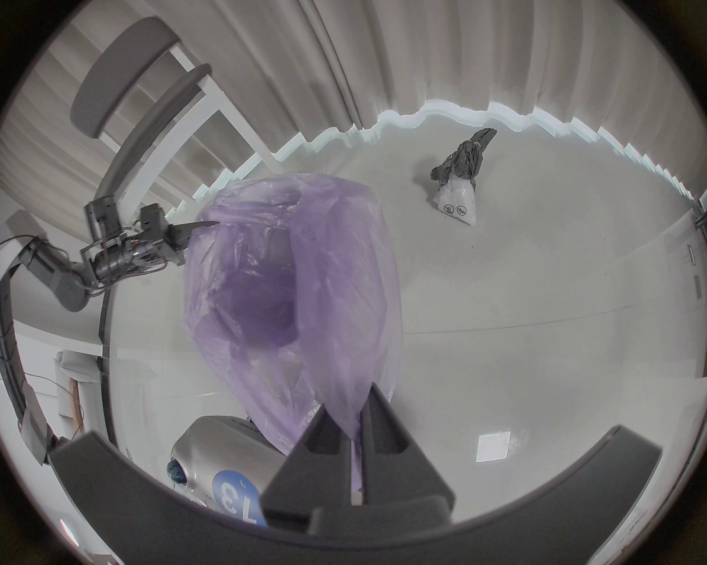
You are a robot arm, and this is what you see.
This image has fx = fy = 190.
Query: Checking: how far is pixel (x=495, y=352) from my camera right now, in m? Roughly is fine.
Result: 0.30 m
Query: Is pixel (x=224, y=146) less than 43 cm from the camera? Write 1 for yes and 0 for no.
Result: 0
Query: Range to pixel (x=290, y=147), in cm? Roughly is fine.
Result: 69 cm
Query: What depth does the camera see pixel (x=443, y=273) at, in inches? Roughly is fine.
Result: 15 in
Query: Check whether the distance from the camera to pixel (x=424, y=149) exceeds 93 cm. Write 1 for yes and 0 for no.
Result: 0
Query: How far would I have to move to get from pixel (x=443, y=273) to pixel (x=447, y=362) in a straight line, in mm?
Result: 182 mm
